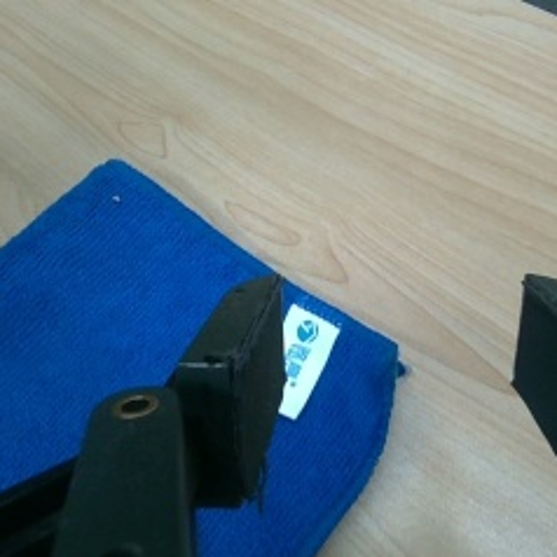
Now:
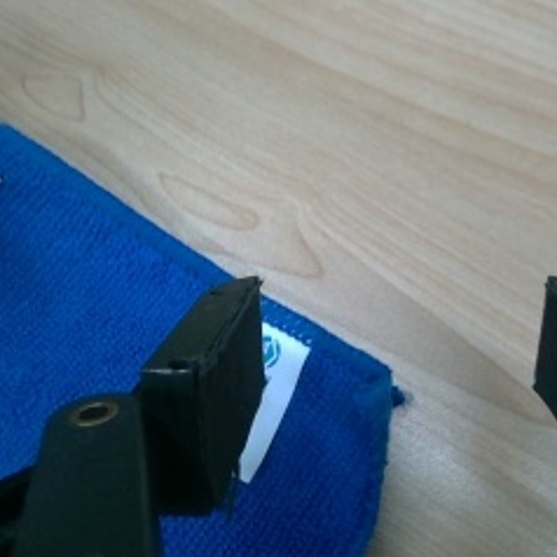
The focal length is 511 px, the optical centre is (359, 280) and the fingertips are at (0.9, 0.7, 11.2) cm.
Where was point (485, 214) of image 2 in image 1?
[470, 241]
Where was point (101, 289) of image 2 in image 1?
[186, 282]
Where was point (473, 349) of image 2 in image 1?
[458, 339]
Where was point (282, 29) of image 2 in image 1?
[318, 94]
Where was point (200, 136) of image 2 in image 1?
[255, 174]
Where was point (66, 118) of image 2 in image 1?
[153, 155]
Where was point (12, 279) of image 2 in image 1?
[122, 271]
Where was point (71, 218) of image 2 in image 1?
[167, 230]
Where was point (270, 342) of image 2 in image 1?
[311, 325]
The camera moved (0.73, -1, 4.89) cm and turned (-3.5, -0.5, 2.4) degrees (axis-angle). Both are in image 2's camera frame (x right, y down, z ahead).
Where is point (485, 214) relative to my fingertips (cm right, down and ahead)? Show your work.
Match in image 1: (470, 241)
Lens distortion: small
Corrected for the turn = (470, 241) rotated by (3.5, 0.5, -2.4) degrees = (473, 205)
Shift in x = 473 - 485 = -12 px
Pixels from centre = 473 - 359 = 114 px
Depth = (focal length · move right - pixels from centre · move ahead) / shift = (511 · 0.73 - 114 · 4.89) / (-12) = (373.03 - 557.46) / (-12) = -184.43 / (-12) = 15.4 cm
Right of the camera = (x - centre x) · depth / focal length = (485 - 359) · 15.4 / 511 = 3.8 cm
Down from the camera = (y - centre y) · depth / focal length = (214 - 280) · 15.4 / 511 = -2.0 cm
Offset = (right, down, depth) - fingertips = (3.8, -2.0, 15.4) - (0.9, 0.7, 11.2) = (2.9, -2.7, 4.2) cm
Between the fingers? no
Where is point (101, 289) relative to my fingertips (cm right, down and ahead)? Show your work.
Match in image 1: (186, 282)
Lens distortion: small
Corrected for the turn = (186, 282) rotated by (3.5, 0.5, -2.4) degrees = (190, 258)
Shift in x = 190 - 101 = 89 px
Pixels from centre = 190 - 359 = -169 px
Depth = (focal length · move right - pixels from centre · move ahead) / shift = (511 · 0.73 - (-169) · 4.89) / 89 = (373.03 - (-826.41)) / 89 = 1199.44 / 89 = 13.5 cm
Right of the camera = (x - centre x) · depth / focal length = (101 - 359) · 13.5 / 511 = -6.8 cm
Down from the camera = (y - centre y) · depth / focal length = (289 - 280) · 13.5 / 511 = 0.2 cm
Offset = (right, down, depth) - fingertips = (-6.8, 0.2, 13.5) - (0.9, 0.7, 11.2) = (-7.7, -0.5, 2.3) cm
Between the fingers? no
